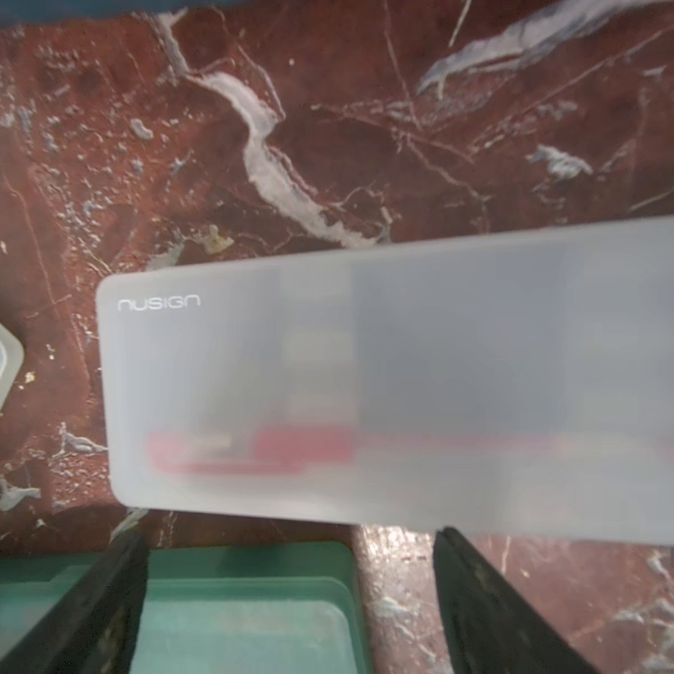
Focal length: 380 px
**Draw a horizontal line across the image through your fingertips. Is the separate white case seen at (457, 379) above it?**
Yes.

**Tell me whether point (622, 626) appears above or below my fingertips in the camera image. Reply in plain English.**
In the camera image, point (622, 626) is below the fingertips.

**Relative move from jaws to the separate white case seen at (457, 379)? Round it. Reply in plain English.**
It's 2 in to the right, 1 in up and 1 in forward.

